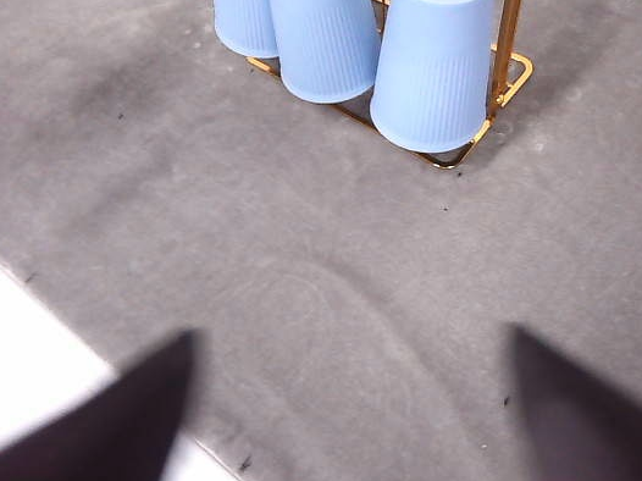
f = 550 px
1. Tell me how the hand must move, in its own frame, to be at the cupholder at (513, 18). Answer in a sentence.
The fingertips need to go 10.5 cm to the right, 5.8 cm up and 27.7 cm forward.
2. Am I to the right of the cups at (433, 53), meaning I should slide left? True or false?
false
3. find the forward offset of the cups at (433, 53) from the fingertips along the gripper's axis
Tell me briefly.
22.5 cm forward.
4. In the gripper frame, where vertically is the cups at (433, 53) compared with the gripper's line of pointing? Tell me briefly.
Looks like 4.2 cm up.
